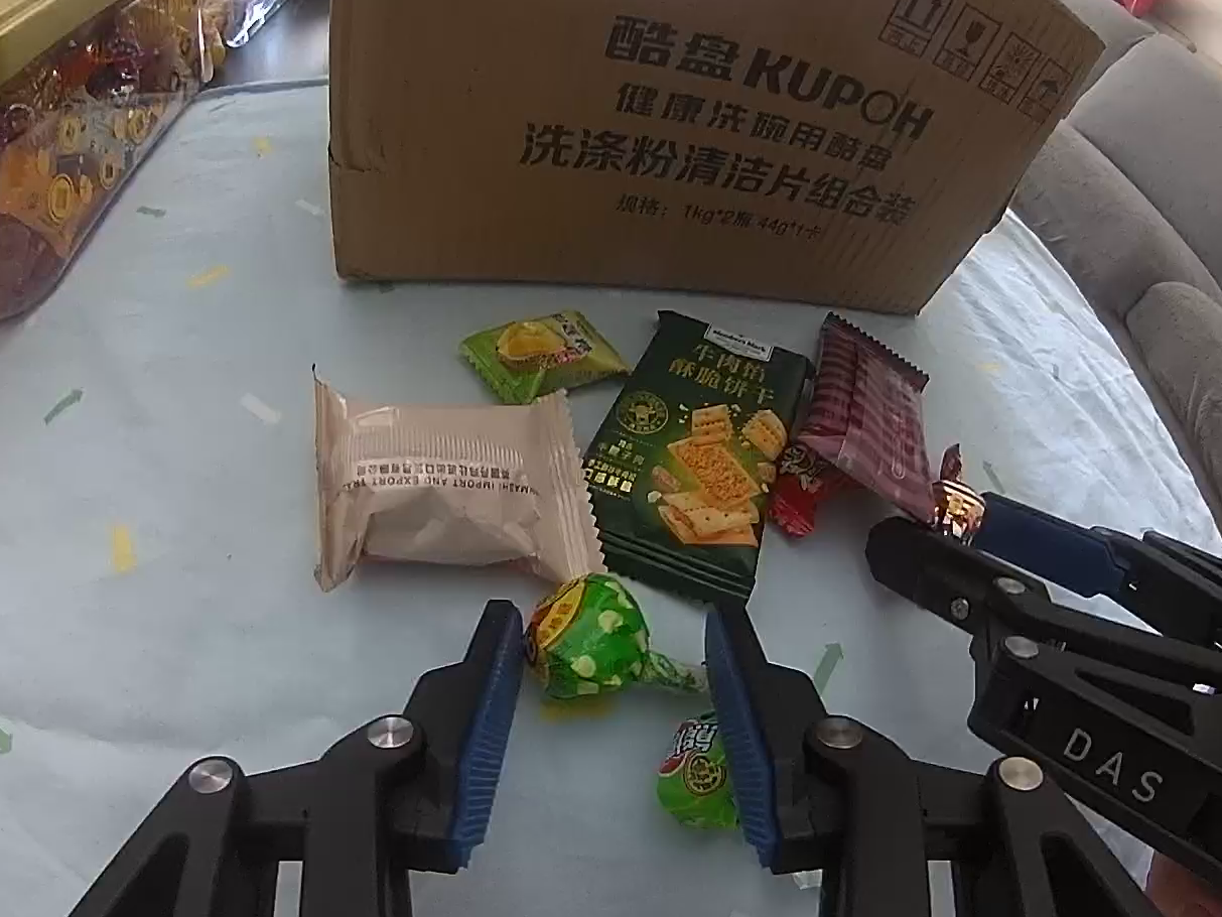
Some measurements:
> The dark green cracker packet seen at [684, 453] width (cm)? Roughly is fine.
That'd be about 5 cm.
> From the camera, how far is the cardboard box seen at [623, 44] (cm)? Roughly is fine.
Approximately 13 cm.
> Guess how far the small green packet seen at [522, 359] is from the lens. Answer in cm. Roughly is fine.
The camera is 16 cm from the small green packet seen at [522, 359].
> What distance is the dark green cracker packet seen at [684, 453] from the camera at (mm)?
The depth is 155 mm.
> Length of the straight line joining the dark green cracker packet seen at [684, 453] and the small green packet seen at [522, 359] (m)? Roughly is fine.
Roughly 0.05 m in a straight line.
